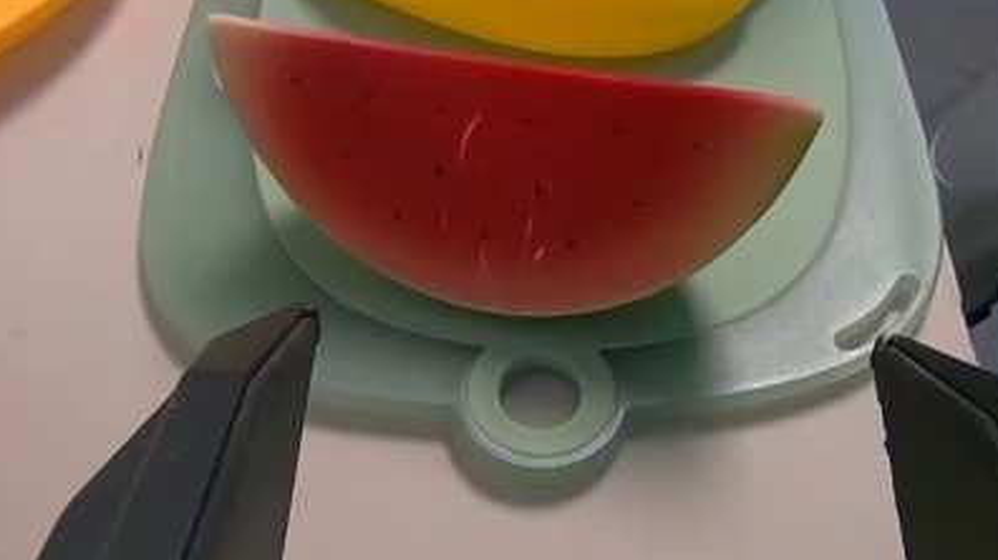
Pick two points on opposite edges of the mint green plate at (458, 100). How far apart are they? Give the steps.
Actual size ≈ 21.5 cm
Opposite edges: (170, 88), (915, 119)
Apparent size = √((915 − 170)² + (119 − 88)²) = 746 px
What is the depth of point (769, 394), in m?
0.224
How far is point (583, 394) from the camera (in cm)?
22.0
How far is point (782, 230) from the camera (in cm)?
25.3
